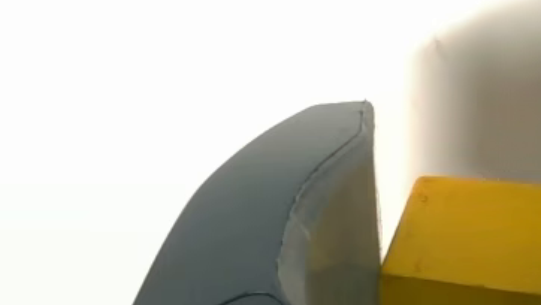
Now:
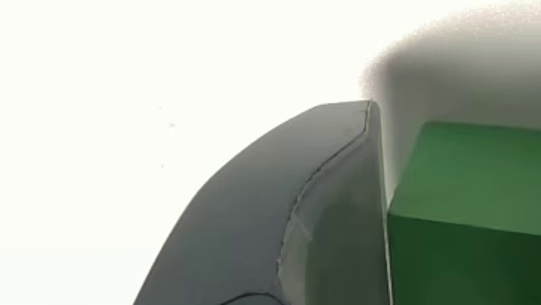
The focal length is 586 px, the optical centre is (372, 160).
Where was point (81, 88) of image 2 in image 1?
[350, 3]
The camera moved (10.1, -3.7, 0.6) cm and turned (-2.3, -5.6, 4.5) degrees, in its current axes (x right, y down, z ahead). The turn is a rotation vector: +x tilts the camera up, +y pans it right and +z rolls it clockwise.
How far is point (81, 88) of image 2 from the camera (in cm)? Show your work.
Match in image 1: (350, 3)
Lens distortion: small
Corrected for the turn = (350, 3) rotated by (2.3, 5.6, -4.5) degrees = (394, -23)
Parallax in x = 394 - 81 = 313 px
Pixels from centre = 394 - 372 = 22 px
Depth = (focal length * move right - pixels from centre * move ahead) / parallax = (586 * 10.1 - 22 * 0.6) / 313 = (5918.6 - 13.2) / 313 = 5905.4 / 313 = 18.9 cm
